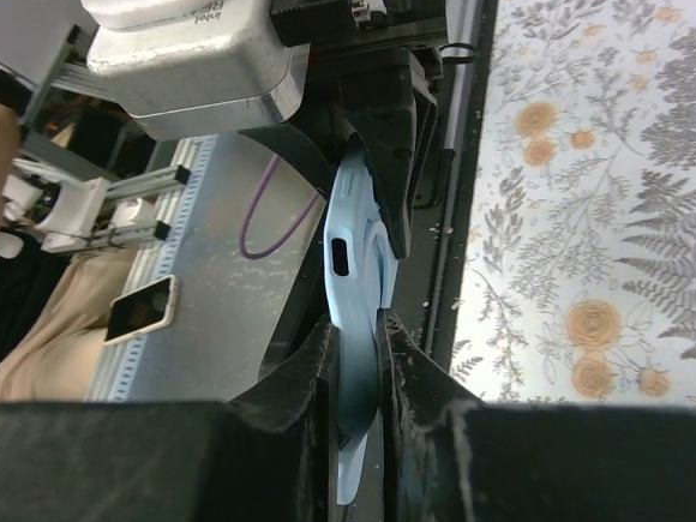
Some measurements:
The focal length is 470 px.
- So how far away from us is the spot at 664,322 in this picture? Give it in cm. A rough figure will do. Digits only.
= 33
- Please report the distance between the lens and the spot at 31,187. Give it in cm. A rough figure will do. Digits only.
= 91
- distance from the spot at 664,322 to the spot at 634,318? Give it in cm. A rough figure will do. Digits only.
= 2
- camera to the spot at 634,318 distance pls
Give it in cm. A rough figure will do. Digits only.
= 34
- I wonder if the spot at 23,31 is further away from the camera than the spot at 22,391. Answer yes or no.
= yes
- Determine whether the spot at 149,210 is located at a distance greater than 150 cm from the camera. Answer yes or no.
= no
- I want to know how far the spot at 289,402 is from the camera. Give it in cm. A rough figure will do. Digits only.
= 8
